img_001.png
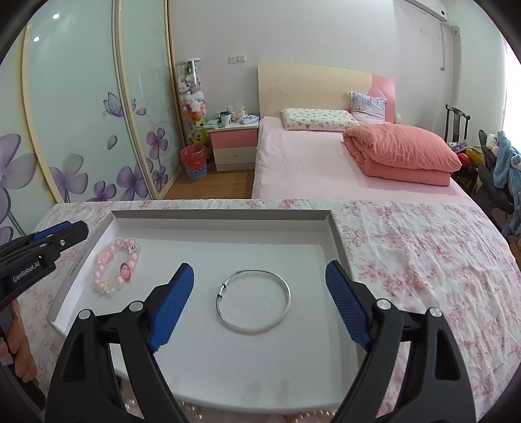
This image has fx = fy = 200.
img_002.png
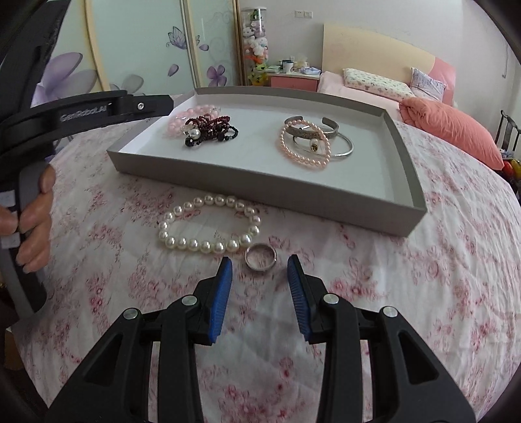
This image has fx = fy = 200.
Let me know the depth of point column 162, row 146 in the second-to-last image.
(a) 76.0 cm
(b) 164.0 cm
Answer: (b) 164.0 cm
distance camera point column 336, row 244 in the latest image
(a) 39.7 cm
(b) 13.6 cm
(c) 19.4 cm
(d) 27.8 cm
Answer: (b) 13.6 cm
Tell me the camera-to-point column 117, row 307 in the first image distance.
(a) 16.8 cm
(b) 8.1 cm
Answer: (a) 16.8 cm
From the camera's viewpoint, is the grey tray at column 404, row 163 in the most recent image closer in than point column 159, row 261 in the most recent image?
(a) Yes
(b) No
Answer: (b) No
